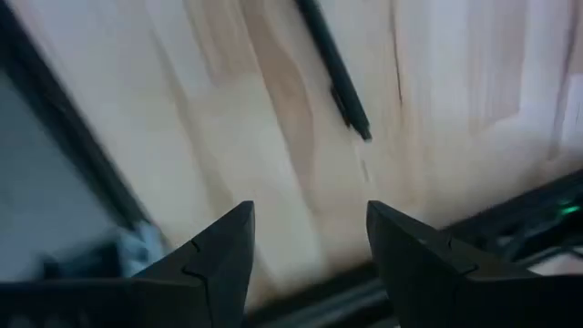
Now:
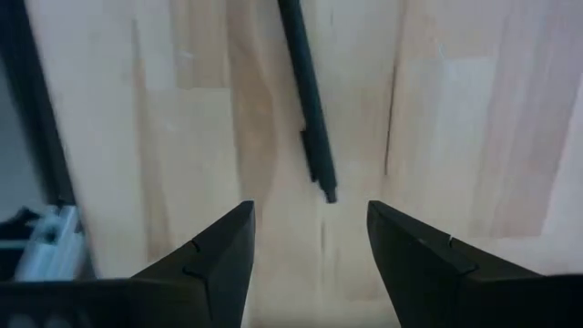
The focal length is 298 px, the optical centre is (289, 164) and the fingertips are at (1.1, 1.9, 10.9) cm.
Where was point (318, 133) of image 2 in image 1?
[345, 87]
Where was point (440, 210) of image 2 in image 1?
[446, 116]
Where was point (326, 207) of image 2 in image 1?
[362, 145]
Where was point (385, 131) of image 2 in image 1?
[395, 67]
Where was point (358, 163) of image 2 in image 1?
[380, 100]
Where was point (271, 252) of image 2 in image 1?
[324, 197]
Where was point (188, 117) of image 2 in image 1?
[229, 108]
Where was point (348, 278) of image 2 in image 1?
[392, 194]
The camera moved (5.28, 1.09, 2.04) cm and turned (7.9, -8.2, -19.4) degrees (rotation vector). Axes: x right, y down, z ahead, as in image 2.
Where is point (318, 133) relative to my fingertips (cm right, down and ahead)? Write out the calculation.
Match in image 1: (345, 87)
Lens distortion: small
With the camera's turn undone = (345, 87) rotated by (-7.9, 8.2, 19.4) degrees = (405, 157)
Shift in x = 405 − 318 = 87 px
Pixels from centre = 405 − 289 = 116 px
Depth = (focal length × move right − pixels from centre × move ahead) ÷ shift = (298 × 5.28 − 116 × 2.04) ÷ 87 = (1573.44 − 236.64) ÷ 87 = 1336.8 ÷ 87 = 15.4 cm
Right of the camera = (x − centre x) × depth ÷ focal length = (318 − 289) × 15.4 ÷ 298 = 1.5 cm
Down from the camera = (y − centre y) × depth ÷ focal length = (133 − 164) × 15.4 ÷ 298 = -1.6 cm
From the fingertips = (right, down, depth) − fingertips = (1.5, -1.6, 15.4) − (1.1, 1.9, 10.9) = (0.4, -3.5, 4.5) cm
Between the fingers? no
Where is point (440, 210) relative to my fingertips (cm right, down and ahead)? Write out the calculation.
Match in image 1: (446, 116)
Lens distortion: small
With the camera's turn undone = (446, 116) rotated by (-7.9, 8.2, 19.4) degrees = (505, 222)
Shift in x = 505 − 440 = 65 px
Pixels from centre = 505 − 289 = 216 px
Depth = (focal length × move right − pixels from centre × move ahead) ÷ shift = (298 × 5.28 − 216 × 2.04) ÷ 65 = (1573.44 − 440.64) ÷ 65 = 1132.8 ÷ 65 = 17.4 cm
Right of the camera = (x − centre x) × depth ÷ focal length = (440 − 289) × 17.4 ÷ 298 = 8.8 cm
Down from the camera = (y − centre y) × depth ÷ focal length = (210 − 164) × 17.4 ÷ 298 = 2.7 cm
From the fingertips = (right, down, depth) − fingertips = (8.8, 2.7, 17.4) − (1.1, 1.9, 10.9) = (7.7, 0.8, 6.5) cm
Between the fingers? no
